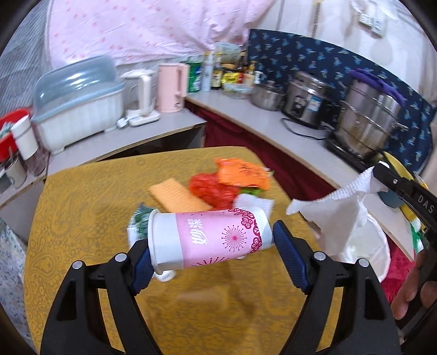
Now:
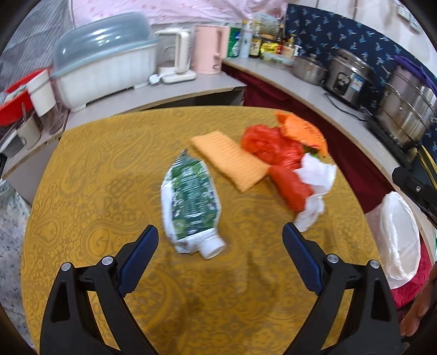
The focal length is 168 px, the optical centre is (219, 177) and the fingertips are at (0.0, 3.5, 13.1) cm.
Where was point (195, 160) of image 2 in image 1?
[150, 209]
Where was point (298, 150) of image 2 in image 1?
[234, 192]
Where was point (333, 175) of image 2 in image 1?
[269, 208]
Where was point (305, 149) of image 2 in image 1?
[241, 190]
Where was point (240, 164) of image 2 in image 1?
[188, 208]
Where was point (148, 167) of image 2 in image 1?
[118, 213]
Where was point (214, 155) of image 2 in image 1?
[167, 202]
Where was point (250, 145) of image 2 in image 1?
[195, 191]
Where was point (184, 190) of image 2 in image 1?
[145, 232]
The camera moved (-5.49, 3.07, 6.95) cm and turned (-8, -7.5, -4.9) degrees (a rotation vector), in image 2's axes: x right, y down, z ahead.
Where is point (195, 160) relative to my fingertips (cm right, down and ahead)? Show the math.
Match in image 1: (150, 209)
Lens distortion: too large to triangulate
Depth by eye ≈ 23.2 cm
Right of the camera = (x − centre x) × depth ÷ focal length = (195 − 219) × 23.2 ÷ 168 = -3.3 cm
Down from the camera = (y − centre y) × depth ÷ focal length = (160 − 177) × 23.2 ÷ 168 = -2.3 cm
From the fingertips = (right, down, depth) − fingertips = (-3.3, -2.3, 23.2) − (0.0, 3.5, 13.1) = (-3.3, -5.8, 10.1) cm
Would the fingertips close on that exact spot? no
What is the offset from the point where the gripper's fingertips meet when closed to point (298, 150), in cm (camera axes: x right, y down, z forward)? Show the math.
Match in image 1: (234, 192)
Lens distortion: too large to triangulate
Depth by eye ≈ 23.9 cm
Right of the camera ≈ 12.4 cm
Down from the camera ≈ -4.2 cm
From the fingertips = (right, down, depth) − fingertips = (12.4, -4.2, 23.9) − (0.0, 3.5, 13.1) = (12.4, -7.7, 10.8) cm
Would the fingertips close on that exact spot? no
